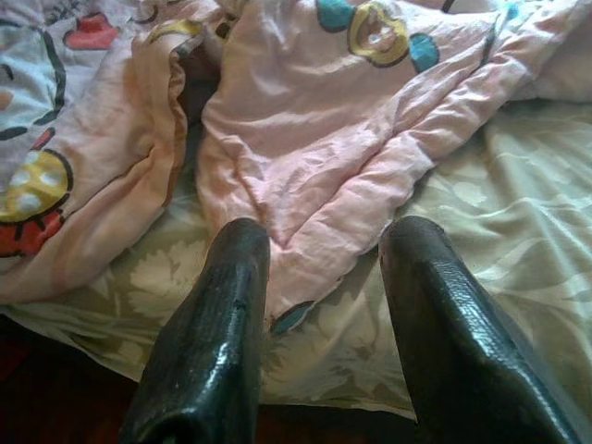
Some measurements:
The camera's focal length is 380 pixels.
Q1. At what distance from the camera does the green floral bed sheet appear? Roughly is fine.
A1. around 12 inches

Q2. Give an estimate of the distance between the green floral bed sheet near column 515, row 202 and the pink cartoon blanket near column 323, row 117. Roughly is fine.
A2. around 7 inches

